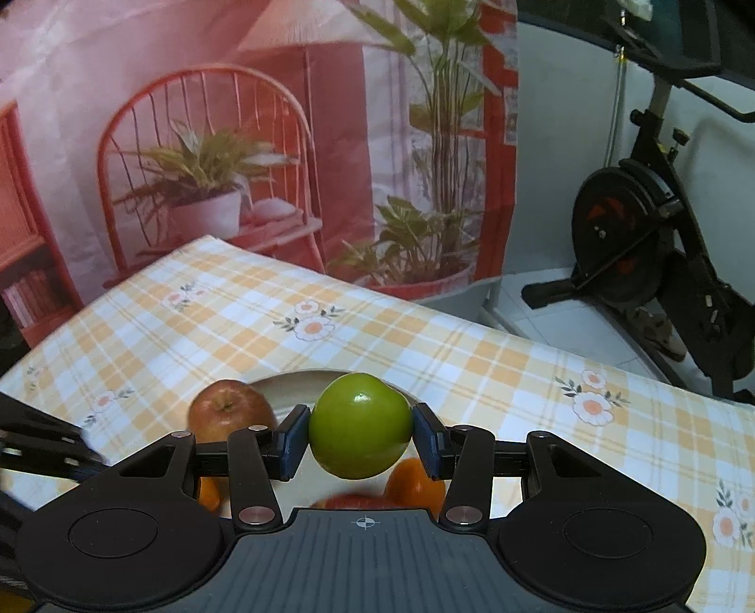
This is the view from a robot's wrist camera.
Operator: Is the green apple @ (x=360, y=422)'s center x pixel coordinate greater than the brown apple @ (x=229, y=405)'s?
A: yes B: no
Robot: A
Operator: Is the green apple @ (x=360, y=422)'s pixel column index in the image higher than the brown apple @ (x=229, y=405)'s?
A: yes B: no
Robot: A
